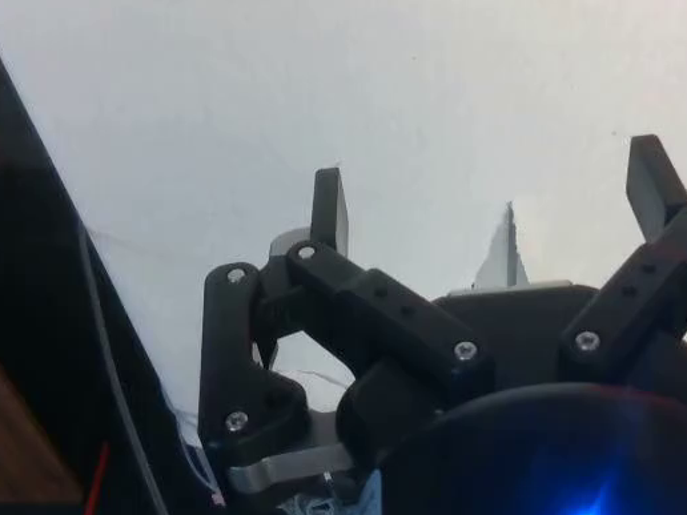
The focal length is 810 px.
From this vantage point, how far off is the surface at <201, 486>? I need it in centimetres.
117.0cm
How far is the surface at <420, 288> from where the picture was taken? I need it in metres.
0.763m
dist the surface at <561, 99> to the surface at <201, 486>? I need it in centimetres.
80.6cm
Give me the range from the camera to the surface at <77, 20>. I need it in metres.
0.584m
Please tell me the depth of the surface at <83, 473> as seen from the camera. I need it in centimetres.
118.7cm
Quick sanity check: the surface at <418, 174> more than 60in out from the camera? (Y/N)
N
